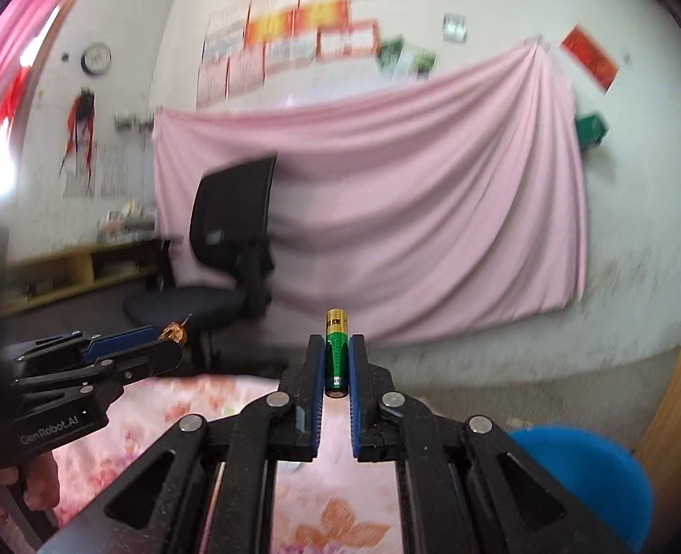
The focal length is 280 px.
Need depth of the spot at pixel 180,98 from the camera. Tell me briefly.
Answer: Roughly 44.4 in.
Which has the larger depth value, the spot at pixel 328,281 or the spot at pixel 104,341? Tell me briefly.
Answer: The spot at pixel 328,281.
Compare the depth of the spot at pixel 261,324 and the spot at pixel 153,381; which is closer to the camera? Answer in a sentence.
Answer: The spot at pixel 153,381 is closer to the camera.
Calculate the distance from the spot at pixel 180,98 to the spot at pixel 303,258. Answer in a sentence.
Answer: That's roughly 45.7 in.
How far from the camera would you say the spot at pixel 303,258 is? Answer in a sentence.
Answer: The spot at pixel 303,258 sits about 42.8 in away.
